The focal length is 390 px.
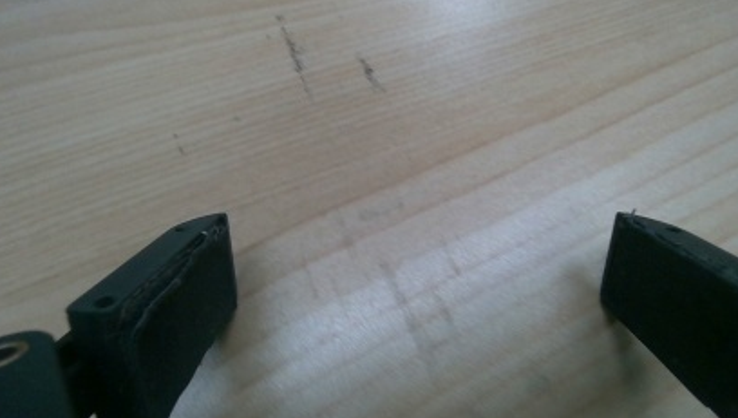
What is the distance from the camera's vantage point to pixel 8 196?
114 mm

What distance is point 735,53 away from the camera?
0.427 feet

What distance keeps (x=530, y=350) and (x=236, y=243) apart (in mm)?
79

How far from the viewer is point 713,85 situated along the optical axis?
0.125m

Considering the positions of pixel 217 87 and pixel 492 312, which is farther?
pixel 217 87

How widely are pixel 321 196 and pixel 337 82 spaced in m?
0.042

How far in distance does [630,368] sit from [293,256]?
0.085m

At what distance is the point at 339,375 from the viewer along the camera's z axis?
0.091 metres

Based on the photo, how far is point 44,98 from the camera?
130 millimetres

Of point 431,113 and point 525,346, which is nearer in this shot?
point 525,346

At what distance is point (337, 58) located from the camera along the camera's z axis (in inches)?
5.24

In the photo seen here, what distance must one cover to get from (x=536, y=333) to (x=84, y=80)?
0.160 meters

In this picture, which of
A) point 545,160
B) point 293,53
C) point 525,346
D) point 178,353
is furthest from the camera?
point 293,53

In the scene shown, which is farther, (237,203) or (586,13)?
(586,13)

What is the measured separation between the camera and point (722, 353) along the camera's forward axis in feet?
0.201

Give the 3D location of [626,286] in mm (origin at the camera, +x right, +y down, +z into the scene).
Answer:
(53, 16, 79)

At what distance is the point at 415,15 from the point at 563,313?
0.364 feet

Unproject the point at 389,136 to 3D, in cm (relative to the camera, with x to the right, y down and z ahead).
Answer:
(0.6, -2.2, 11.9)

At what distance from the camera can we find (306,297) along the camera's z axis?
99 millimetres

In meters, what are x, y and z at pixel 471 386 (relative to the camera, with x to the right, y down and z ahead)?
(0.023, 0.040, 0.089)

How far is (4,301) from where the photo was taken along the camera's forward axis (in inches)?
3.99

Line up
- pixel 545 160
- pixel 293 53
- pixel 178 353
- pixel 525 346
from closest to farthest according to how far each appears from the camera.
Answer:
1. pixel 178 353
2. pixel 525 346
3. pixel 545 160
4. pixel 293 53

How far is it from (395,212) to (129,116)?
90 millimetres
